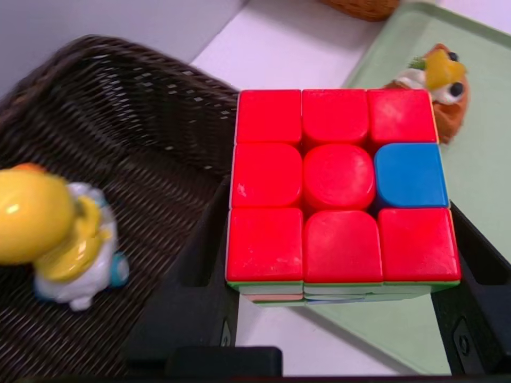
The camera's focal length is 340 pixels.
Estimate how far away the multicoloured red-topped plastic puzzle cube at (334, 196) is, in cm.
8.9
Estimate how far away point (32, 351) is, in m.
0.256
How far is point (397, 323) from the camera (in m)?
0.279
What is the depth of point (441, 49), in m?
0.322
